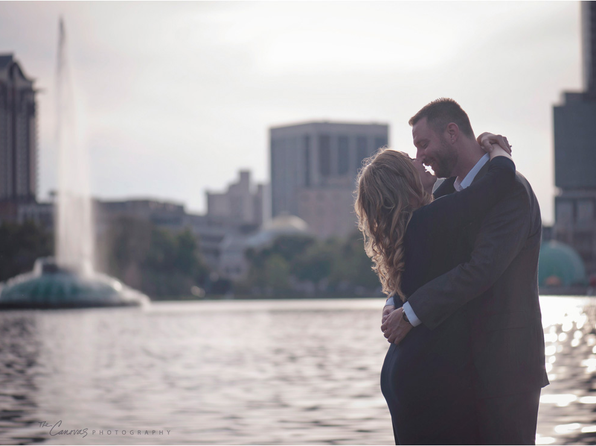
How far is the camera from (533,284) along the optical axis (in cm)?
374

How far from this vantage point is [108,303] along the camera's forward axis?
5749 centimetres

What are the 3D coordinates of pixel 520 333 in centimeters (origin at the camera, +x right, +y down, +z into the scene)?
(90, 45, 363)

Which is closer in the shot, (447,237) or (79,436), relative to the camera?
(447,237)

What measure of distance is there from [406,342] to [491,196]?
2.23 ft

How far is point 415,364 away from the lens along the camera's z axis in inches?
142

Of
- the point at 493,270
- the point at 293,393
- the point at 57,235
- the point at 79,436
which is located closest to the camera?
the point at 493,270

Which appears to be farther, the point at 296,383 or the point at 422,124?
the point at 296,383

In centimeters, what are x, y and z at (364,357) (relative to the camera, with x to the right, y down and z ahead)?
(132, 269, 1794)

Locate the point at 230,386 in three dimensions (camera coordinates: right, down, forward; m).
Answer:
(-0.99, 2.40, 13.25)

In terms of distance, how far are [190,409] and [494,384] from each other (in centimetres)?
758

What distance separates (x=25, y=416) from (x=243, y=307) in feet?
166

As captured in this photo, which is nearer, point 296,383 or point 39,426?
point 39,426

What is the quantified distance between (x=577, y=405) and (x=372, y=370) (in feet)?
17.0

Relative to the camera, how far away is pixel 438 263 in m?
3.63

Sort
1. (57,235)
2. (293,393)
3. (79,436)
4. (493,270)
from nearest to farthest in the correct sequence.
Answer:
(493,270), (79,436), (293,393), (57,235)

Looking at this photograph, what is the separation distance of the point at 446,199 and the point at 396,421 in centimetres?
93

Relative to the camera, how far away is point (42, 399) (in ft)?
38.8

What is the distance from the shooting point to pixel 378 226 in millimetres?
3724

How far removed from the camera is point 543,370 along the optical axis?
12.3ft

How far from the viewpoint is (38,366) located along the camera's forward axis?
55.7ft

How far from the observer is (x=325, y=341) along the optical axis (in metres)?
23.7

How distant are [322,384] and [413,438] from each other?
32.6 ft
